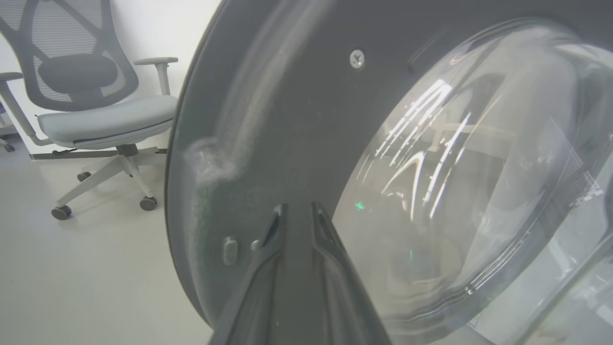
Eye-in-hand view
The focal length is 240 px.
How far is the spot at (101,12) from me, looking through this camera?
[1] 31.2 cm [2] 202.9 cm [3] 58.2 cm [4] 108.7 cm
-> [4]
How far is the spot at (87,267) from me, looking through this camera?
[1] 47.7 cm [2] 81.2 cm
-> [2]
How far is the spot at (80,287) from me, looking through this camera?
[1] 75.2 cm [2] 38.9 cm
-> [1]
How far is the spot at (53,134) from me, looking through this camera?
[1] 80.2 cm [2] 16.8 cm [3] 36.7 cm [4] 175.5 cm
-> [1]
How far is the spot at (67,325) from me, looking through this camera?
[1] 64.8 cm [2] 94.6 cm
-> [1]
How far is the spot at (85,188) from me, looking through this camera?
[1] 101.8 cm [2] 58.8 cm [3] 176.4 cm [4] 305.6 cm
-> [1]
